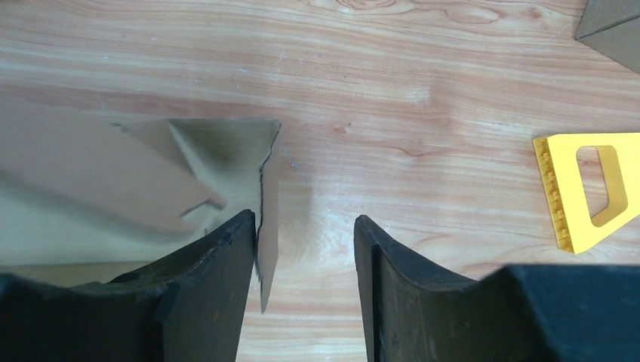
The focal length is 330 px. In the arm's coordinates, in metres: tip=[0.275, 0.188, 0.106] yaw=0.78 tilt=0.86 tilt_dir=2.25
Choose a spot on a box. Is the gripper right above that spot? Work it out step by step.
Box: pixel (607, 32)
Going straight down, the gripper lands at: (296, 200)
Offset right in the image ≈ 0.229 m
Offset up in the image ≈ 0.121 m
Image right, in the arm's axes = (cos(yaw), sin(yaw)) = (cos(0.78), sin(0.78)) = (0.711, 0.703)
Image up, in the arm's axes = (-sin(yaw), cos(yaw)) = (-0.703, 0.711)
Move = offset right × image right + offset up × image up = 0.229 × (0.711, 0.703) + 0.121 × (-0.703, 0.711) = (0.078, 0.247) m
Goal = tip + move = (0.275, 0.188) + (0.078, 0.247) = (0.353, 0.435) m
Length of the move = √(0.078² + 0.247²) = 0.259 m
Lined up (within 0.02 m)? 0.259 ≥ 0.02, so no
